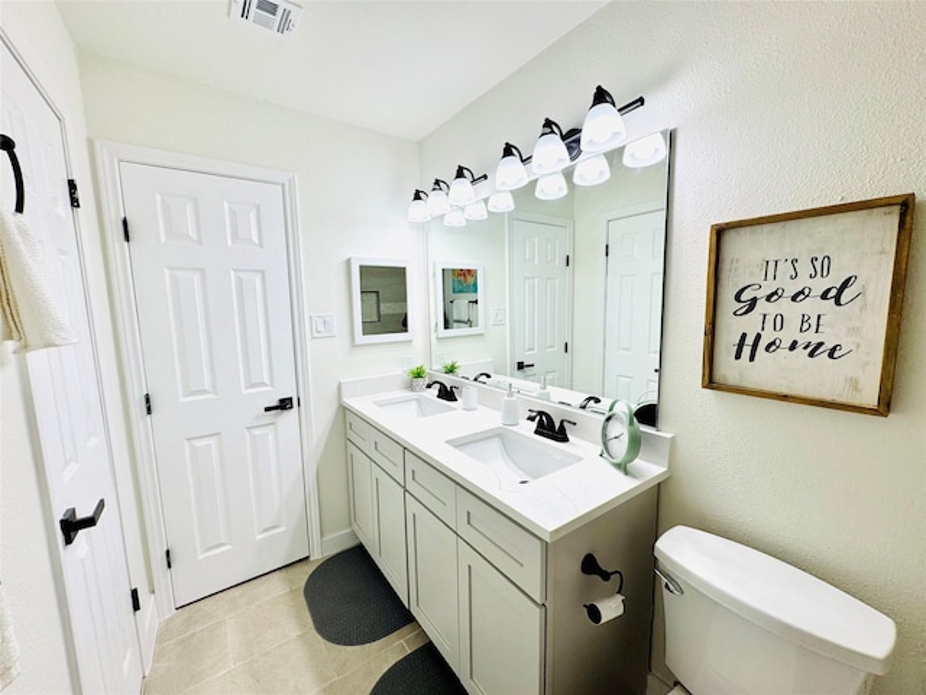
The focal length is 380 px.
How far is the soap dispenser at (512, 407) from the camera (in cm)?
170.8
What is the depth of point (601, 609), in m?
1.032
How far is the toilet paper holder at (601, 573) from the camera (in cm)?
109.1
